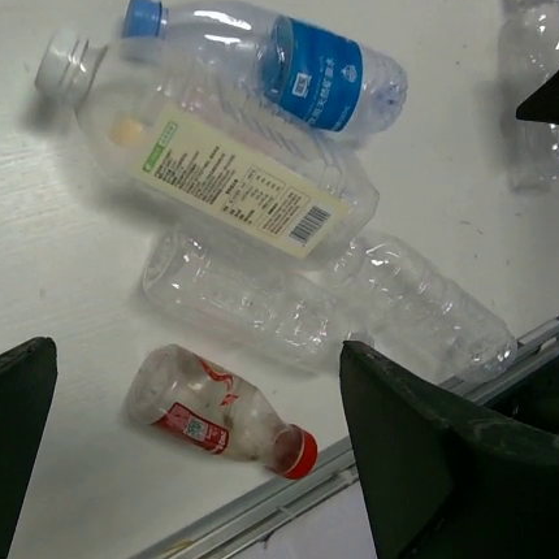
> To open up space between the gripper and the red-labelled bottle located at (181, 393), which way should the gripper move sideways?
right
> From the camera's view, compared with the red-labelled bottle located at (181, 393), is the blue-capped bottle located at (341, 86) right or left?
right
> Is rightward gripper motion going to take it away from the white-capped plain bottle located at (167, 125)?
yes
